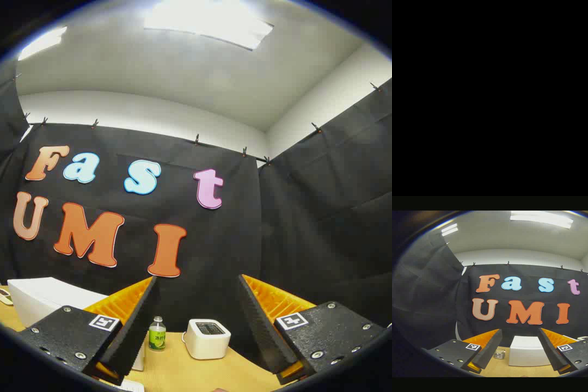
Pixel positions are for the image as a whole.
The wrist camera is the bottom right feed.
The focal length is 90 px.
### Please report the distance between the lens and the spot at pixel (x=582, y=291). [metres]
0.501 meters

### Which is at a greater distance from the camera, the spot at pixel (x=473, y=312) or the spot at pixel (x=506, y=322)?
The spot at pixel (x=473, y=312)

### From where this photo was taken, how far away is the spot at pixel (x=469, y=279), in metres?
1.000 meters

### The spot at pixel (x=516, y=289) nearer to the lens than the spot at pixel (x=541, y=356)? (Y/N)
N

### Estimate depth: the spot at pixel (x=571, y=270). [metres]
0.646 meters

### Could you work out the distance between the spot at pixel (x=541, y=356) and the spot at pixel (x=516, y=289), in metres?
0.649 meters

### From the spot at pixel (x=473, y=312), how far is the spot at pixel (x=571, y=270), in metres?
1.240 meters

